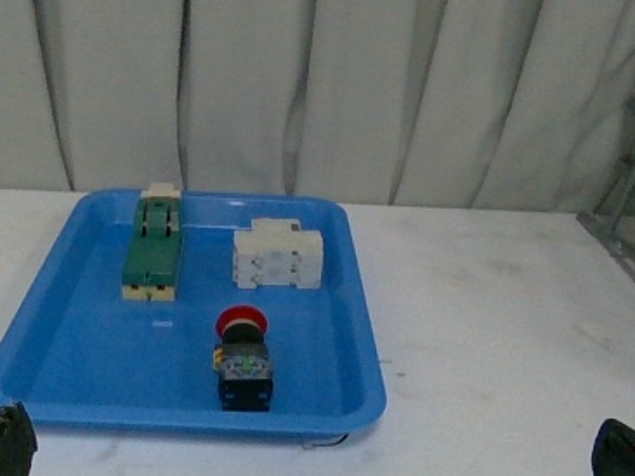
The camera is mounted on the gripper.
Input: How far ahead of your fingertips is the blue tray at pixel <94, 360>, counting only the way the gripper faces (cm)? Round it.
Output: 34 centimeters.
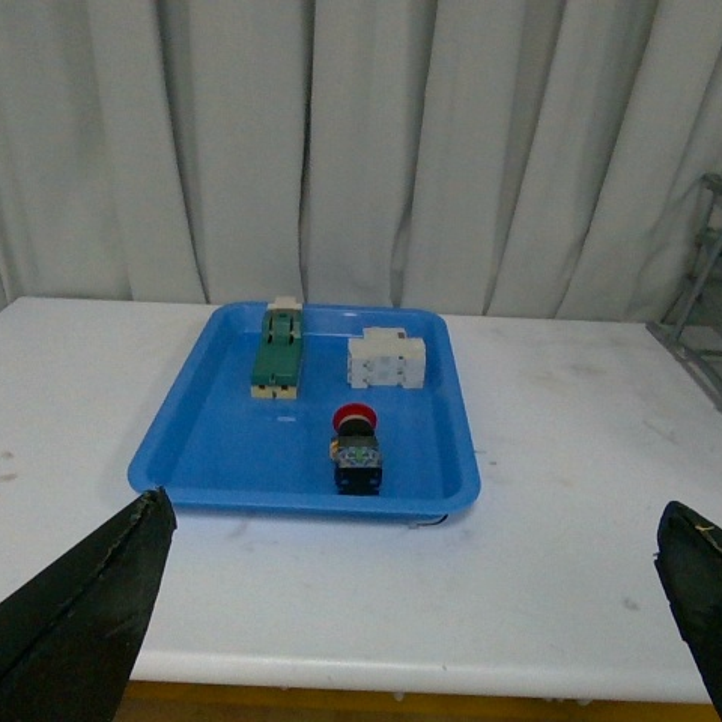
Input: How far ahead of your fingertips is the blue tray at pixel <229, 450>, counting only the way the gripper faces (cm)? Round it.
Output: 33 centimeters.
